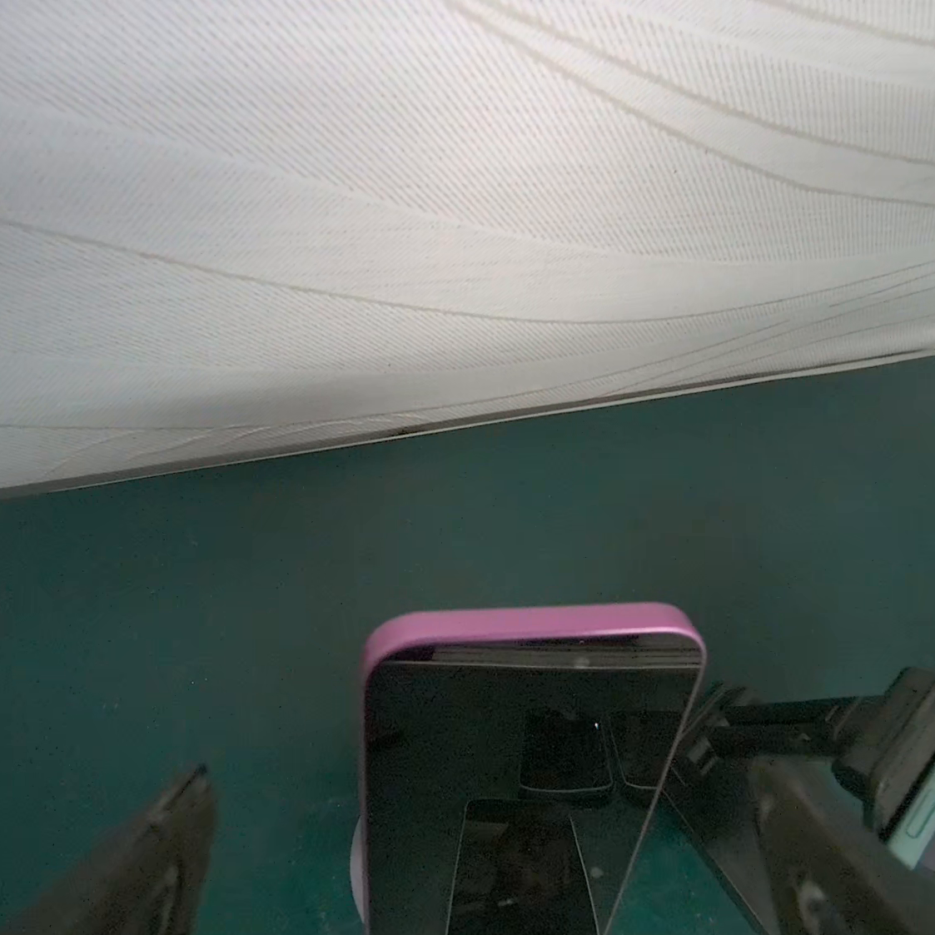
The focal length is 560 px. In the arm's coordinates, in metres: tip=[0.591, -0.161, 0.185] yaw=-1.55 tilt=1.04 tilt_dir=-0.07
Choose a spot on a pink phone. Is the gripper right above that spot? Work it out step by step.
Pink phone: pixel (524, 779)
Where the gripper would land: (452, 819)
Gap right in the picture ≈ 0.015 m
Gap up in the picture ≈ 0.007 m
Picture right, in the arm's axes = (cos(yaw), sin(yaw)) = (cos(-1.55), sin(-1.55)) = (0.021, -1.000)
Picture up, in the arm's axes = (-sin(yaw), cos(yaw)) = (1.000, 0.021)
Move = gap right * picture right + gap up * picture up = 0.015 * (0.021, -1.000) + 0.007 * (1.000, 0.021) = (0.007, -0.015) m
Goal = tip + move = (0.591, -0.161) + (0.007, -0.015) = (0.598, -0.176) m
Length of the move = sqrt(0.007^2 + (-0.015)^2) = 0.017 m
Lined up (within 0.02 m)? 0.017 < 0.02, so yes
